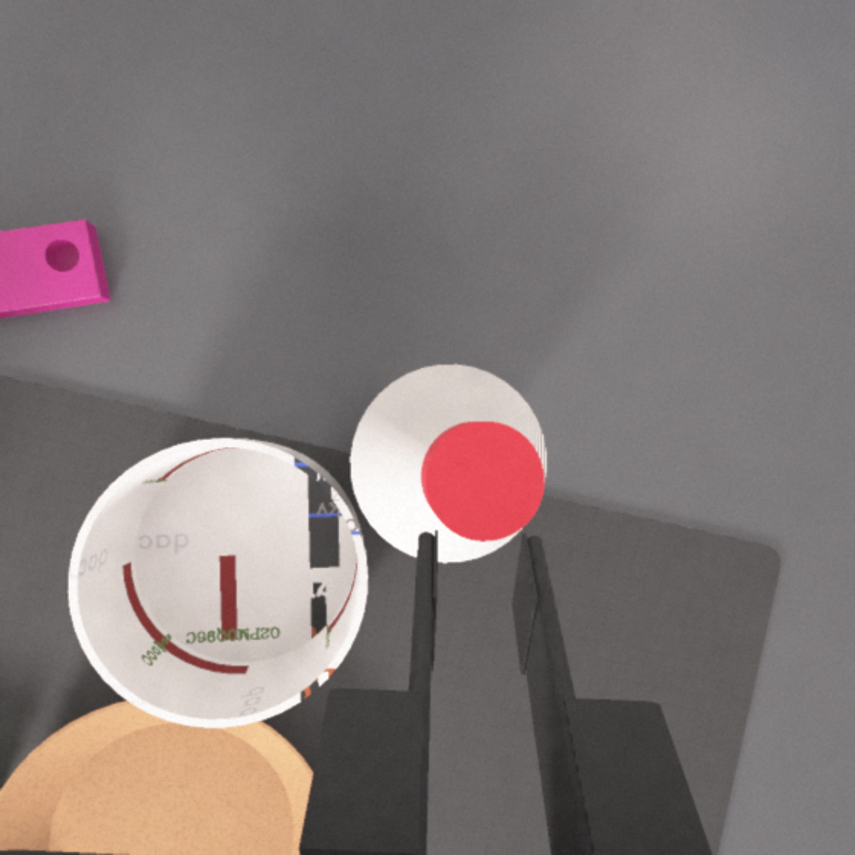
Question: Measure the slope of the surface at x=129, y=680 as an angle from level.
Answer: 88°

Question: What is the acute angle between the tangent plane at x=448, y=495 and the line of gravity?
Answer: 90°

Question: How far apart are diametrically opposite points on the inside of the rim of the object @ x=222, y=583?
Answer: 5.1 inches

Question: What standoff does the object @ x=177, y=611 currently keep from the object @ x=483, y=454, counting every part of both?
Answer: 0.5 inches

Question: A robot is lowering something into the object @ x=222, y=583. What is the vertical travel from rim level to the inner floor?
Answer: 2.2 inches

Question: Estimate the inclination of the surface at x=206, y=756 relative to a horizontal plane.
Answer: 0°

